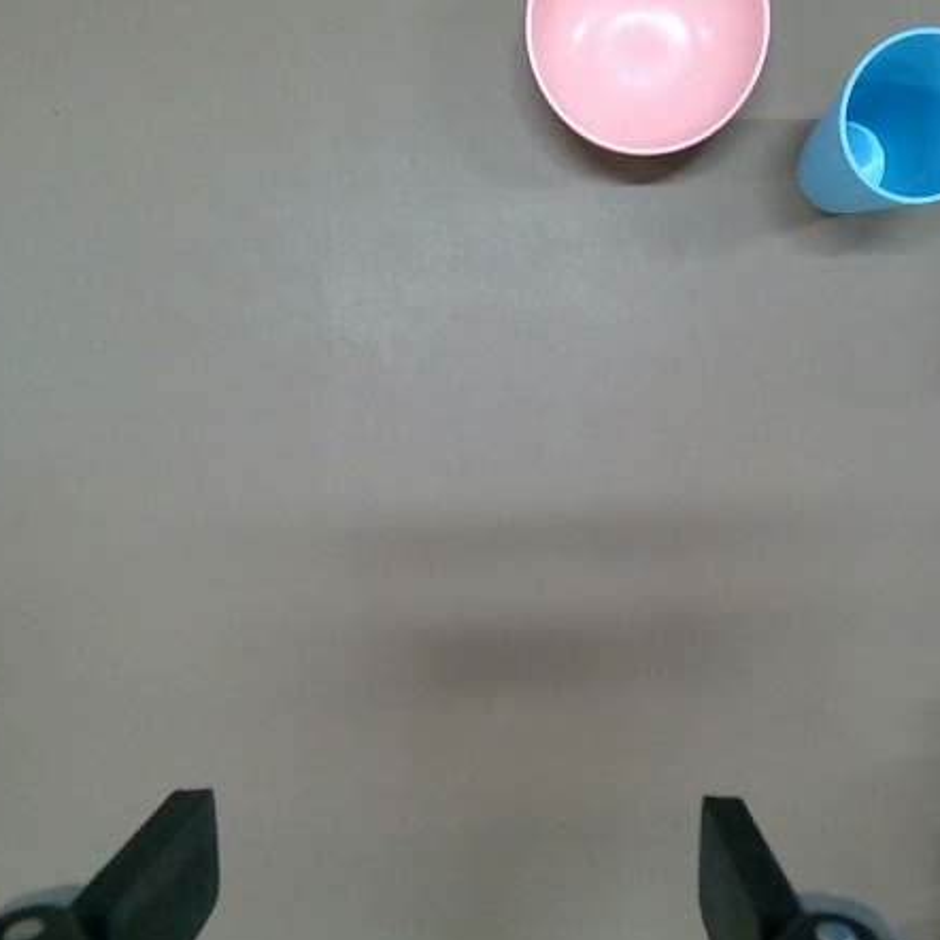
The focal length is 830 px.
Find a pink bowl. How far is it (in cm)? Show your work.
Location: (645, 75)
Opposite edges: (536, 77), (756, 77)
Apparent span = 756 - 536 = 220 px
Actual span: about 12.3 cm
Depth = focal length * actual span / apparent span = 830 * 12.3 / 220 = 46.4 cm
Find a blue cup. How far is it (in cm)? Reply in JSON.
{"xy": [909, 132], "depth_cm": 47.8}
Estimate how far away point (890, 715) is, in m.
0.578
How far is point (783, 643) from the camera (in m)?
0.568
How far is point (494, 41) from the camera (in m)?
0.501
